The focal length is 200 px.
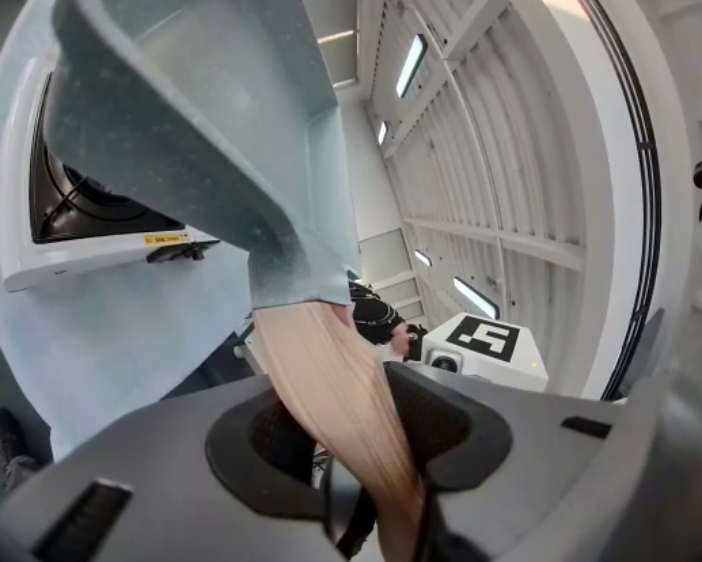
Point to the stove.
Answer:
[79, 228]

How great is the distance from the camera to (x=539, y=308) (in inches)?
66.23

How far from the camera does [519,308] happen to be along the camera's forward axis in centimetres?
203.6

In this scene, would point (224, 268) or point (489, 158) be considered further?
point (489, 158)

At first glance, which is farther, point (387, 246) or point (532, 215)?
point (387, 246)

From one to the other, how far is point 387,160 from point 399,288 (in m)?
3.484

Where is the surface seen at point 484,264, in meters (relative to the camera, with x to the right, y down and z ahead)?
(1.904, -0.223, 2.611)

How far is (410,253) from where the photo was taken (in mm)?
5397

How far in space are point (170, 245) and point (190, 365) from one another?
0.205 meters

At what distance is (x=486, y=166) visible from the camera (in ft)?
5.811

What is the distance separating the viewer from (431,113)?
2.331m

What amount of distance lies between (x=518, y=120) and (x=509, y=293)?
192.1 centimetres

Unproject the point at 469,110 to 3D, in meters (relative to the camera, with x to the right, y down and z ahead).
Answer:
(1.268, -1.816, 1.582)

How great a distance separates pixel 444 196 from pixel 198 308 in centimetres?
362.7

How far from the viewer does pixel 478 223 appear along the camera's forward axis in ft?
7.888

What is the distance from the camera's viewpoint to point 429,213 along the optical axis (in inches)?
157.08

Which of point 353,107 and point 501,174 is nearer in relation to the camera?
point 501,174

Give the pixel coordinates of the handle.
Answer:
(338,392)

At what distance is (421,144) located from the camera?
3085mm

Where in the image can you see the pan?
(197,87)
